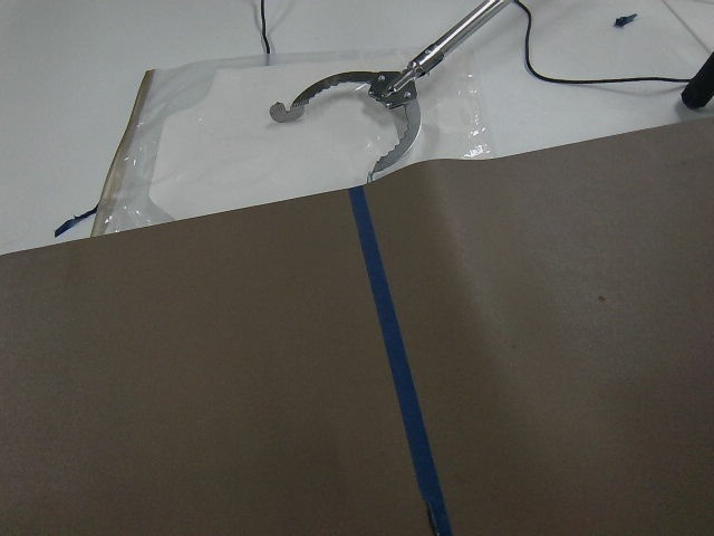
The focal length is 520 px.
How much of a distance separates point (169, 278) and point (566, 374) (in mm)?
241

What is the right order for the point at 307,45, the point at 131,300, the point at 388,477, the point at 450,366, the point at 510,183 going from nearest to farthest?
the point at 388,477 → the point at 450,366 → the point at 131,300 → the point at 510,183 → the point at 307,45

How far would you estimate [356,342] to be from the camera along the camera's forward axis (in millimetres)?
294

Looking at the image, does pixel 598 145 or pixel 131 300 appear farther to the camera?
pixel 598 145

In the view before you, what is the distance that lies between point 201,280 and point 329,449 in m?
0.133

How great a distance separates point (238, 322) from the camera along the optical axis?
0.308 m

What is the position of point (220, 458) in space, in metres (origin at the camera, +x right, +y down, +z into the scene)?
(-0.071, 0.096, 0.267)

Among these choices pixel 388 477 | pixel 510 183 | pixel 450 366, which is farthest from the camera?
pixel 510 183

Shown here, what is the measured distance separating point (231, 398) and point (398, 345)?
0.096m

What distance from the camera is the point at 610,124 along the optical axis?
1.666 ft

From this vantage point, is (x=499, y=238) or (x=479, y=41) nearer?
(x=499, y=238)

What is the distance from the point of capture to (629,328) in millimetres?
285

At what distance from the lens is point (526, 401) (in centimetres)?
26.8

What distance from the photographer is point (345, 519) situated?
0.247 m

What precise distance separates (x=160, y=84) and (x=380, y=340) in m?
0.447

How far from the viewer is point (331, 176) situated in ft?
1.614

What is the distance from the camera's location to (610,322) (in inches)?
11.35

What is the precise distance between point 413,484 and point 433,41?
501 millimetres

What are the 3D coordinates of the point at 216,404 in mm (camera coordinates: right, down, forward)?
(-76, 73, 283)

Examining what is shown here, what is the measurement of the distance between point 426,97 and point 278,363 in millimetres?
358

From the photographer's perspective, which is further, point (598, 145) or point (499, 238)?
point (598, 145)

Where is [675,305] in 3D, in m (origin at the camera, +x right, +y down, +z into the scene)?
(0.178, 0.019, 0.291)

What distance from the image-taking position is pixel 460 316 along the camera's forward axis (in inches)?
11.65
